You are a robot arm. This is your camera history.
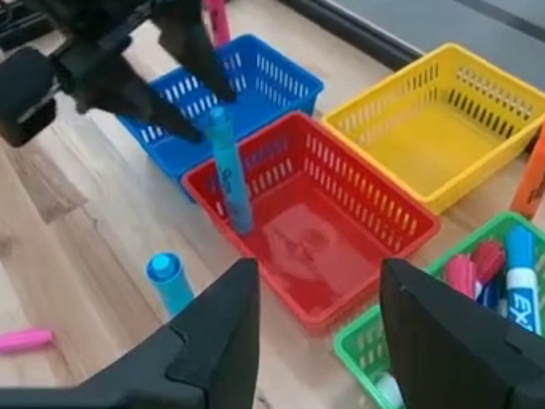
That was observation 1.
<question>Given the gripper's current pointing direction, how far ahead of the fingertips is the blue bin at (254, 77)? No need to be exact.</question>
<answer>42 cm.</answer>
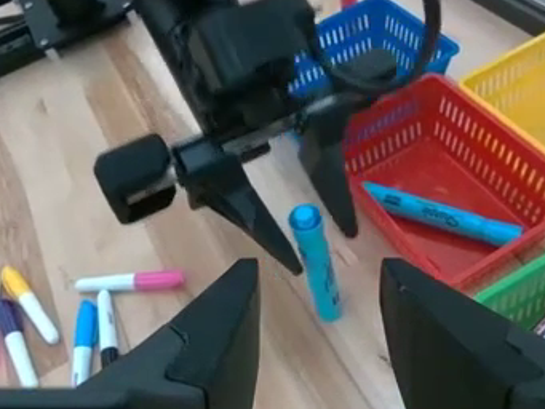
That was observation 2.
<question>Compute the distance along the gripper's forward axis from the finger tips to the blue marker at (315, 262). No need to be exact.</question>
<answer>16 cm.</answer>
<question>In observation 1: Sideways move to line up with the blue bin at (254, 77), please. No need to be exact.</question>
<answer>3 cm to the left.</answer>
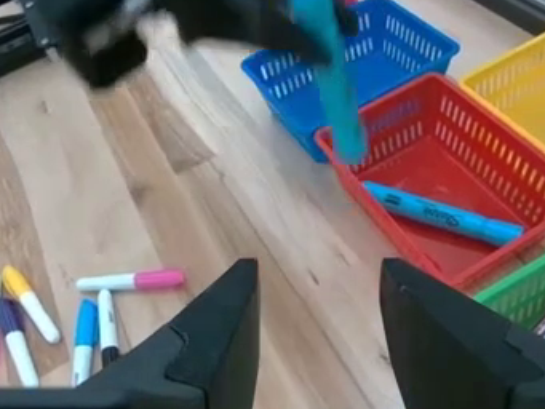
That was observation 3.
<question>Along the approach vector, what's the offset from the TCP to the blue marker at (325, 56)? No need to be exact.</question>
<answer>15 cm.</answer>
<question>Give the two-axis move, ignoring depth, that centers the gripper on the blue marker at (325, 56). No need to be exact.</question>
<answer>1 cm to the right / 3 cm up.</answer>
